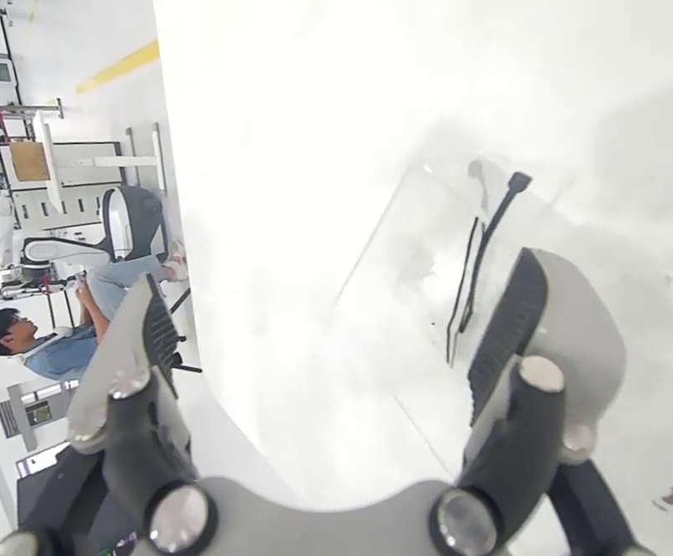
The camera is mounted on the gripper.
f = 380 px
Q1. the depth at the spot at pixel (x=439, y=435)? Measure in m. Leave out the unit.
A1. 0.207

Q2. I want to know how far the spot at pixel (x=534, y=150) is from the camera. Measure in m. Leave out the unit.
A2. 0.138

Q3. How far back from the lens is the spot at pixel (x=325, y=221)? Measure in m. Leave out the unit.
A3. 0.241

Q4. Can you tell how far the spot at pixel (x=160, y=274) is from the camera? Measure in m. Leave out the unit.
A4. 2.448

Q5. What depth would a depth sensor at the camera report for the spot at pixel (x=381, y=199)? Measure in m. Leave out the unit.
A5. 0.200

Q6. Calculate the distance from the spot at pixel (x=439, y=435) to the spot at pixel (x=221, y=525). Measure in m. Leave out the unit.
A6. 0.171

